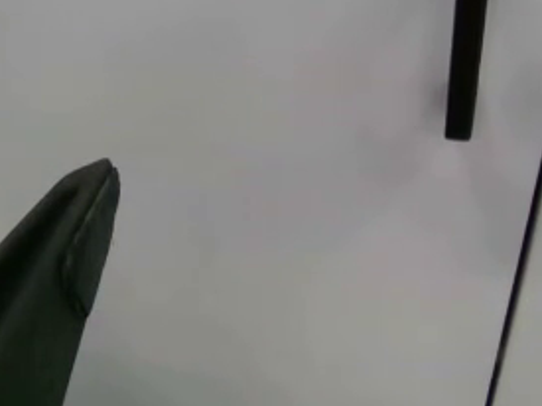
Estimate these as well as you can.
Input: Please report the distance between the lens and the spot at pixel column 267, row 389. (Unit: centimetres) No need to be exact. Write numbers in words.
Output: Forty-four centimetres
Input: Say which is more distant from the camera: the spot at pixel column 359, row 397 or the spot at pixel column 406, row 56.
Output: The spot at pixel column 359, row 397
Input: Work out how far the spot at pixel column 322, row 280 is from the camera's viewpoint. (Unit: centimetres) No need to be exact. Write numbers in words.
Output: Thirty-six centimetres
